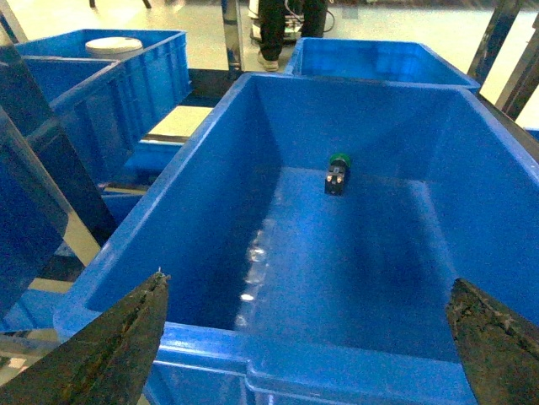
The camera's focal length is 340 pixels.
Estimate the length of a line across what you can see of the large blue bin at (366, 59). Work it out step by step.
True size ≈ 34.0 cm
Edges: (293, 52), (456, 68)
Size in pixels = √((456 − 293)² + (68 − 52)²) = 164 px
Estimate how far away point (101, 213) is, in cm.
35.9
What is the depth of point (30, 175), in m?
0.28
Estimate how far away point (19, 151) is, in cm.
26.4
